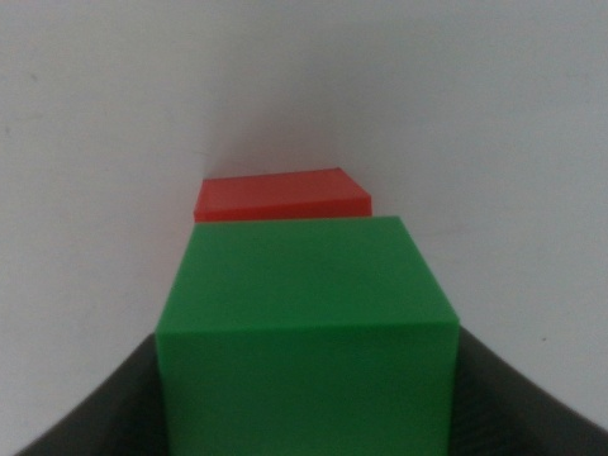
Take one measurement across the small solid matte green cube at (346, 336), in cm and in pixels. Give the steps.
True size ≈ 5.1 cm
Edge pixels: (156, 336), (457, 336)
Size in pixels = 457 - 156 = 301 px
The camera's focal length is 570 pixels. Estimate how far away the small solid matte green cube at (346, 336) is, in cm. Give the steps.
Distance = focal length · true size / size in pixels = 570 · 5.1 / 301 = 9.7 cm
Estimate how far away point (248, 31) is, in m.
0.179
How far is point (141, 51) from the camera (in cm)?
17.7
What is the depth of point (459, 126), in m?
0.193
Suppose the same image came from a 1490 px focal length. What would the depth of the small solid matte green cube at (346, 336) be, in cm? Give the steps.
Distance = focal length · true size / size in pixels = 1490 · 5.1 / 301 = 25.2 cm
